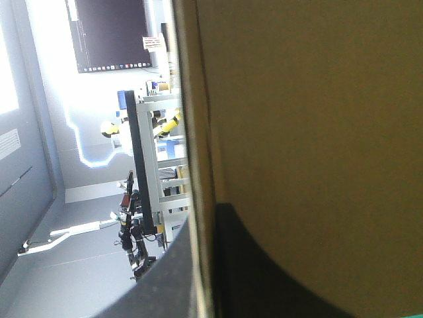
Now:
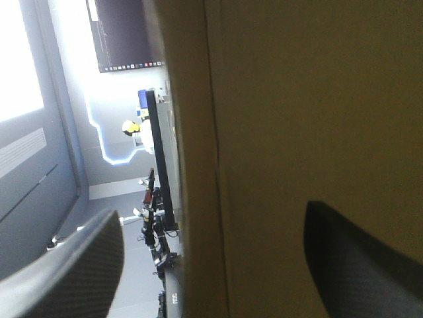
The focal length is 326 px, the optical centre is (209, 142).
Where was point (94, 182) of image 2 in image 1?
[70, 185]
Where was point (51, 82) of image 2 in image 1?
[27, 81]
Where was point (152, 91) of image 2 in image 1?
[132, 91]
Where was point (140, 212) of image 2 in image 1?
[117, 216]
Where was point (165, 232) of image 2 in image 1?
[143, 236]
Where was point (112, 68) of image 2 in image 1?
[91, 69]
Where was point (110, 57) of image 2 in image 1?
[89, 57]
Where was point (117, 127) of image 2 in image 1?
[95, 129]
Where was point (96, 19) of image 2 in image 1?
[76, 19]
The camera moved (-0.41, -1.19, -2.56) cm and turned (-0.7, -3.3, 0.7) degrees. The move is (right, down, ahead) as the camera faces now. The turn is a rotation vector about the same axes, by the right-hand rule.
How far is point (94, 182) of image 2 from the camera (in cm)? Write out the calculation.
Same point in image 1: (70, 185)
Lens distortion: small
Corrected for the turn = (70, 185) rotated by (0.7, 3.3, -0.7) degrees = (92, 182)
Disparity in x = 92 − 94 = -2 px, too small to triangulate
Depth by eye ≈ 604.0 cm
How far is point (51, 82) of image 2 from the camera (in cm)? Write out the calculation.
Same point in image 1: (27, 81)
Lens distortion: small
Corrected for the turn = (27, 81) rotated by (0.7, 3.3, -0.7) degrees = (50, 81)
Disparity in x = 50 − 51 = -1 px, too small to triangulate
Depth by eye ≈ 533.6 cm
